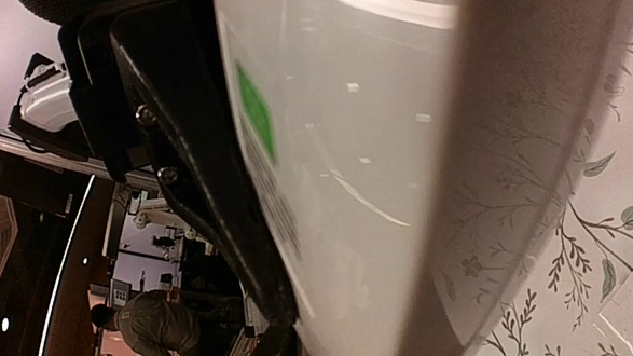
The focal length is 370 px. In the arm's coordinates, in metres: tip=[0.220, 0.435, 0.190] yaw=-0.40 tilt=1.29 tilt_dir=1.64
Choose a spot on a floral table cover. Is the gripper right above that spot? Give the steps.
Floral table cover: at (629, 206)
Going straight down, the gripper lands at: (602, 297)
Gap right in the picture ≈ 0.033 m
Gap up in the picture ≈ 0.048 m
Picture right, in the arm's axes = (cos(yaw), sin(yaw)) = (cos(-0.40), sin(-0.40)) = (0.921, -0.389)
Picture up, in the arm's axes = (-sin(yaw), cos(yaw)) = (0.389, 0.921)
Move = gap right × picture right + gap up × picture up = 0.033 × (0.921, -0.389) + 0.048 × (0.389, 0.921) = (0.049, 0.031) m
Target = tip + move = (0.220, 0.435) + (0.049, 0.031) = (0.269, 0.466) m
Length of the move = √(0.049² + 0.031²) = 0.058 m
Lined up (within 0.02 m)? 0.058 ≥ 0.02, so no
